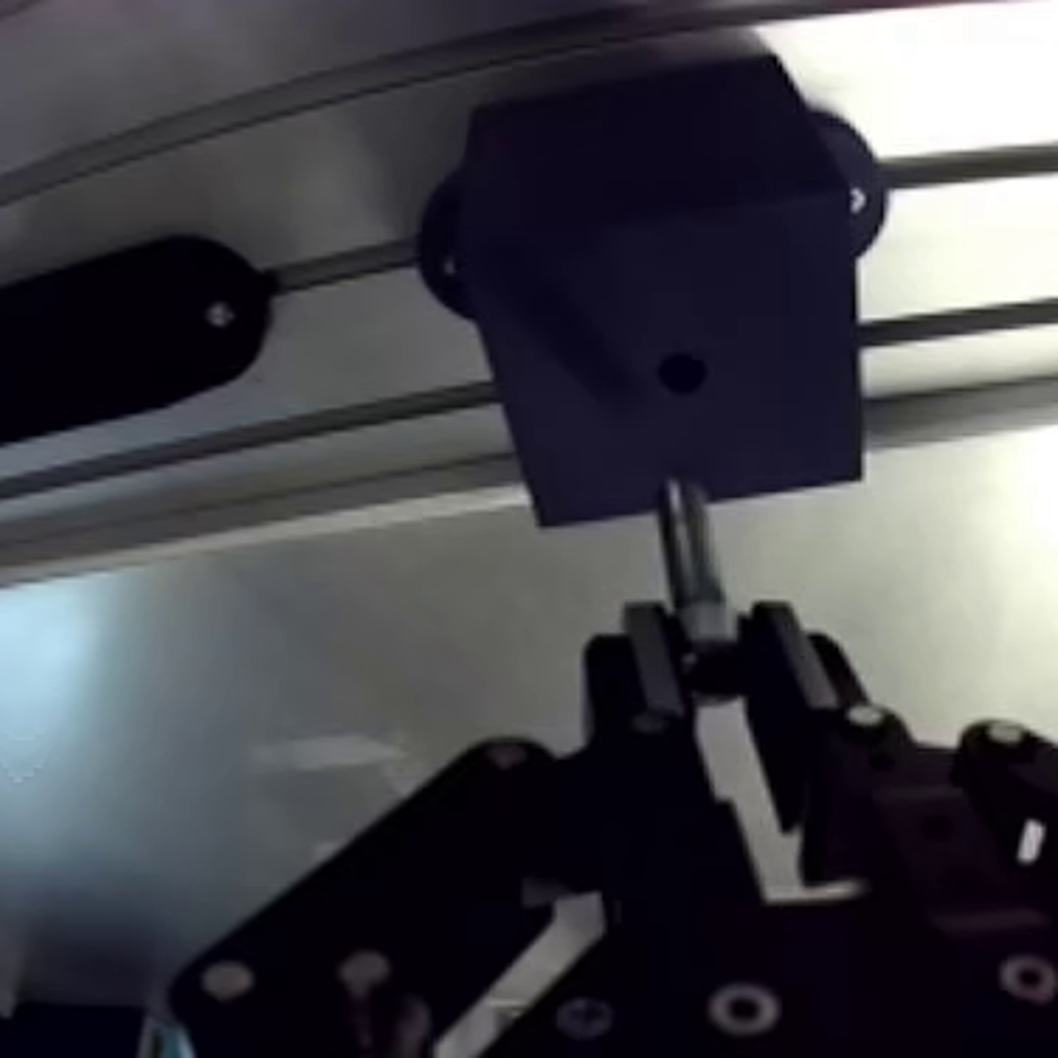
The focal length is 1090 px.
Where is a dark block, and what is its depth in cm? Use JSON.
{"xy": [668, 310], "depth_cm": 20.4}
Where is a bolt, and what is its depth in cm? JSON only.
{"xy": [690, 550], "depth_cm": 19.0}
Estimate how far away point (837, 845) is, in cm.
12.6
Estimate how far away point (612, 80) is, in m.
0.24
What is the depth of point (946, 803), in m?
0.11
